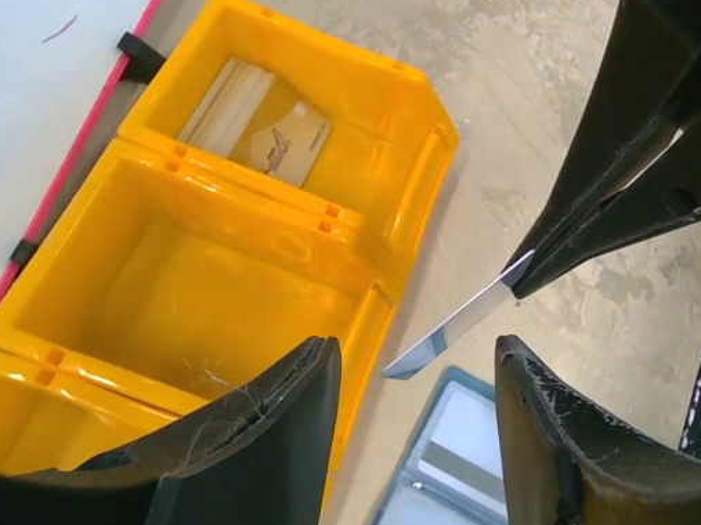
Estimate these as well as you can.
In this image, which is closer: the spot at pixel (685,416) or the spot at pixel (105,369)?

The spot at pixel (105,369).

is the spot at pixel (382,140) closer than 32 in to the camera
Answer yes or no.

Yes.

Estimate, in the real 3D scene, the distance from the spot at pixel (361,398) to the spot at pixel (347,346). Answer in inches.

1.3 in.

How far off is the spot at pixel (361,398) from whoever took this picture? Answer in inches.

13.7 in.

